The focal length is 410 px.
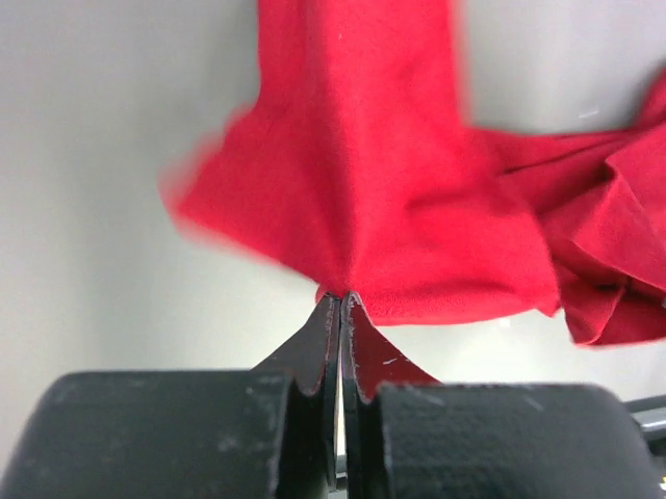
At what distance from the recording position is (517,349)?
0.385 meters

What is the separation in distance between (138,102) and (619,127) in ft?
1.201

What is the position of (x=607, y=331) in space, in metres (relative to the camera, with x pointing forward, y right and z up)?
(0.275, 0.184, -0.055)

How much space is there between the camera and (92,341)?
273 millimetres

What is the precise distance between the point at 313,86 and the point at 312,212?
7.1 centimetres

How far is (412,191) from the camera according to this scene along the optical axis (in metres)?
0.266

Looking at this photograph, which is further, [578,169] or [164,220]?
[578,169]

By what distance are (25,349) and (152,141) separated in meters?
0.160

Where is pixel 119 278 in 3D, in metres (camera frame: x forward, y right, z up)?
(0.264, -0.144, -0.018)

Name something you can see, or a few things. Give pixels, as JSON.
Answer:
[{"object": "red cloth", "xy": [354, 208]}]

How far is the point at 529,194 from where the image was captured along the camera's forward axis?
0.979 feet

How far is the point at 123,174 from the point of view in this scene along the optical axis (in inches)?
9.67

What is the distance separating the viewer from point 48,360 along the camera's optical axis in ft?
0.880

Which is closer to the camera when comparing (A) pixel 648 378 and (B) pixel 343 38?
(B) pixel 343 38

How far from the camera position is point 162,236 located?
26.4 cm

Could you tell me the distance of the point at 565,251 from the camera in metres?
0.278

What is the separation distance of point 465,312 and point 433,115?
132mm

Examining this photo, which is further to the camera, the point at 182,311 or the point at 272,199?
the point at 182,311
